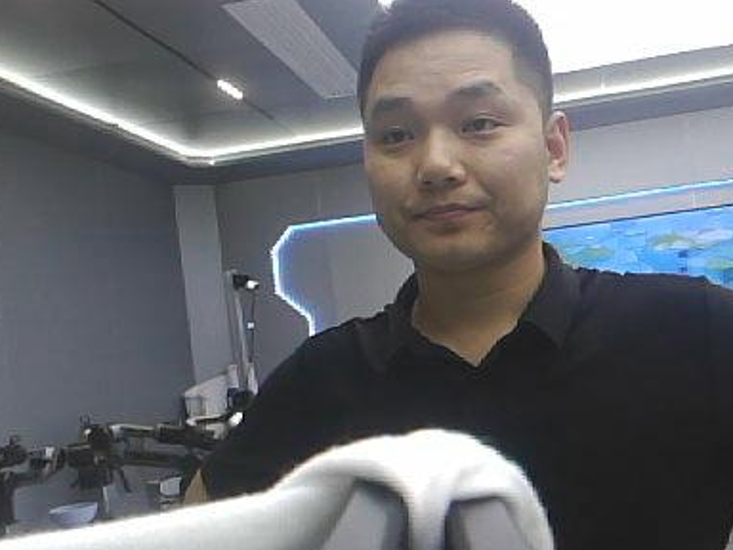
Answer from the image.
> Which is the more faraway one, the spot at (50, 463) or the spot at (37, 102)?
the spot at (37, 102)
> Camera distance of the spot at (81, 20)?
3.23 m
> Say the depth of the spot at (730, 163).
4.66 m
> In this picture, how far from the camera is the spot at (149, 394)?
4.57 m
